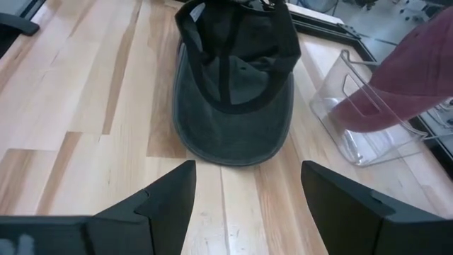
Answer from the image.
[request] Which vertical adjustment, up or down in the camera picture, aims the jaws straight at the maroon hat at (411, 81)?
[reply] up
[request] Check the distance from my fingertips to the brim at (236, 140). Answer in inches. A rough figure will do.
[reply] 8 inches
[request] how far till the fingertips are even with the maroon hat
Answer in inches. A rough figure will do.
[reply] 7 inches
[request] how much left or right till im lined up with the maroon hat
Answer in inches. A rough figure will do.
[reply] 8 inches to the right
